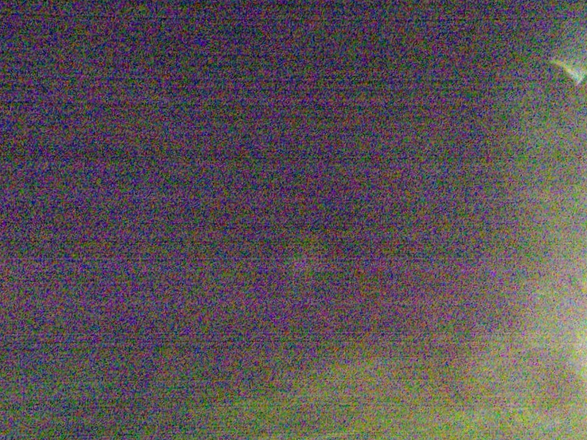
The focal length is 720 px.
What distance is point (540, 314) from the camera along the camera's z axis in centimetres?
663

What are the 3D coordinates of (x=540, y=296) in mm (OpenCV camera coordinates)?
(2460, 735, 6961)

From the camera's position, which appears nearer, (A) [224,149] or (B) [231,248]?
(B) [231,248]

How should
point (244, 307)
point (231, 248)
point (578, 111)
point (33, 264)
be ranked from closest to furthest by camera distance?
1. point (33, 264)
2. point (244, 307)
3. point (231, 248)
4. point (578, 111)

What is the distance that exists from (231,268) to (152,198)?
2.28 feet

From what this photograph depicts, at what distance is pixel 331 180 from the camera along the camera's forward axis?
683 cm

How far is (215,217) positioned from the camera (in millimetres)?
5501

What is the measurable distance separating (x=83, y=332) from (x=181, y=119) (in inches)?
110

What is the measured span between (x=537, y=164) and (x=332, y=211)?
401 centimetres

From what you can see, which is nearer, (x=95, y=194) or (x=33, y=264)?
(x=33, y=264)

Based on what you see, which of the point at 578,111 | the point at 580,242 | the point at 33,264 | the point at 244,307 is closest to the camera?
the point at 33,264

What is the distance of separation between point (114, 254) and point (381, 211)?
296cm

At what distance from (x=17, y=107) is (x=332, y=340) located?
2771 millimetres

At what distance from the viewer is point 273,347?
475 centimetres

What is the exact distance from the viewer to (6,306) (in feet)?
13.0

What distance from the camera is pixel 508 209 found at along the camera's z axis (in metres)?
7.67

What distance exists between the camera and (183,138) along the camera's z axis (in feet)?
20.5

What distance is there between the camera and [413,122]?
792cm

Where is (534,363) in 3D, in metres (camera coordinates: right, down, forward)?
(2.14, 1.22, 6.17)

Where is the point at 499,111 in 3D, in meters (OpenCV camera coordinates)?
(2.76, -1.40, 9.51)

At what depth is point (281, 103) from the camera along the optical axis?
7.28 meters

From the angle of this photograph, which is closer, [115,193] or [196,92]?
[115,193]

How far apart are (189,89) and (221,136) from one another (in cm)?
48
